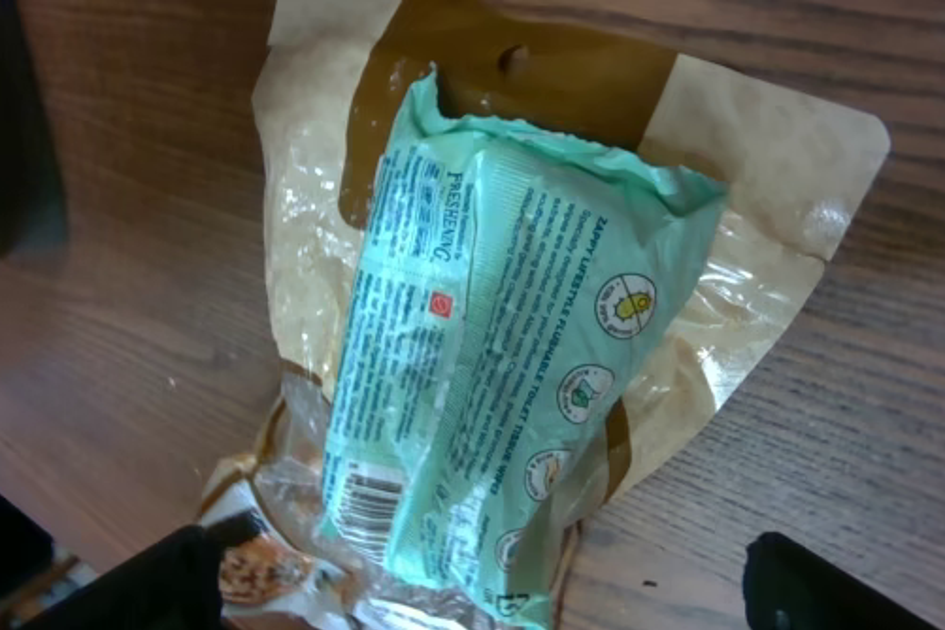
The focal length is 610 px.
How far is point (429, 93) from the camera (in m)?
0.134
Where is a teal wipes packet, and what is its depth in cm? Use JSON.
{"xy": [538, 238], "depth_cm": 12.0}
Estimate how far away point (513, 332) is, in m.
0.125
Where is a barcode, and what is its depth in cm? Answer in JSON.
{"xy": [372, 493], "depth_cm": 15.0}
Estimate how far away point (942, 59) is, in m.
0.106
